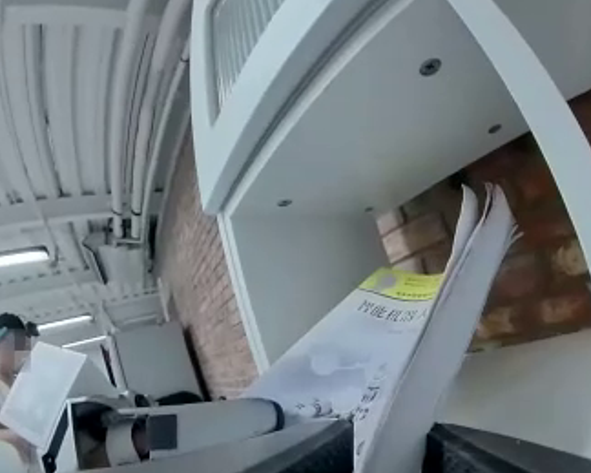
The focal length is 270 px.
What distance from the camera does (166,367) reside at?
6.385 feet

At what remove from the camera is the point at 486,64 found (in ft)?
0.47

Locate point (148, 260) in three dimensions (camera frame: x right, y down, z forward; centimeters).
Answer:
(-189.6, 25.3, 359.5)

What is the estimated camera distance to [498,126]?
0.708ft

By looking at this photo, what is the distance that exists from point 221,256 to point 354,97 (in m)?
1.20

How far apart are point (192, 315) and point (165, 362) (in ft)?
1.40

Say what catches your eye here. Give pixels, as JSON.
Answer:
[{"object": "book", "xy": [416, 338]}]

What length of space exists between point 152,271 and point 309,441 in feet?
13.73

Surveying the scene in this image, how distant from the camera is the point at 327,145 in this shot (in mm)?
220

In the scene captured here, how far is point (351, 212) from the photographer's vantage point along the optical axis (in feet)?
1.19

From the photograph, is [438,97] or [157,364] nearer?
[438,97]

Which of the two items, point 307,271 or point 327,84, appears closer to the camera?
point 327,84

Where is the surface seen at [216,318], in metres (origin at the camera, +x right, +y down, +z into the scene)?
(-0.439, 0.425, 1.490)

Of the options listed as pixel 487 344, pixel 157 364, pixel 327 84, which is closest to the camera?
pixel 327 84

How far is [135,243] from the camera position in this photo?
3.07 metres

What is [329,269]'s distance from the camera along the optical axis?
33.3 cm

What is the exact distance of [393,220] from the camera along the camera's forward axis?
18.99 inches
